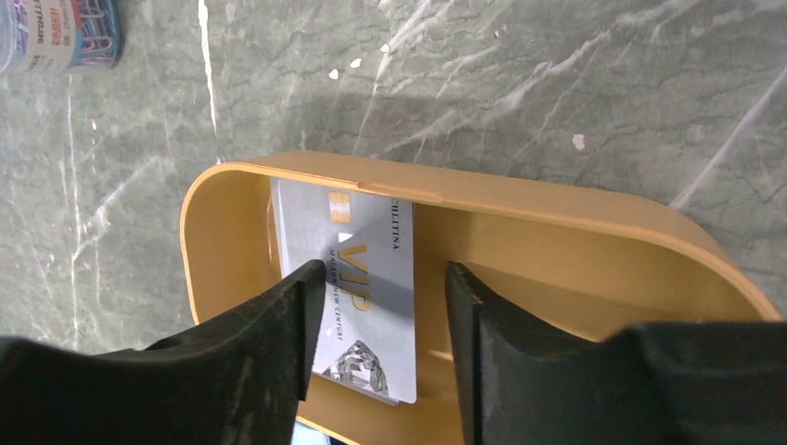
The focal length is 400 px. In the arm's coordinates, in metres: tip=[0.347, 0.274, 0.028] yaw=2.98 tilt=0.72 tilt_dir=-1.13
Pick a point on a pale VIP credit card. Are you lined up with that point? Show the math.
Pale VIP credit card: at (345, 227)
Spot straight below the gripper: (385, 271)
Offset right in the image: about -0.010 m
Offset up in the image: about 0.019 m
Image right, in the arm's axes = (cos(yaw), sin(yaw)) = (cos(2.98), sin(2.98)) = (-0.987, 0.161)
Image up, in the arm's axes = (-sin(yaw), cos(yaw)) = (-0.161, -0.987)
Move = offset right * image right + offset up * image up = -0.010 * (-0.987, 0.161) + 0.019 * (-0.161, -0.987) = (0.007, -0.020) m
Goal = tip + move = (0.347, 0.274) + (0.007, -0.020) = (0.354, 0.254) m
Distance to move = sqrt(0.007^2 + (-0.020)^2) = 0.021 m
Lined up (within 0.02 m)? 0.021 >= 0.02, so no
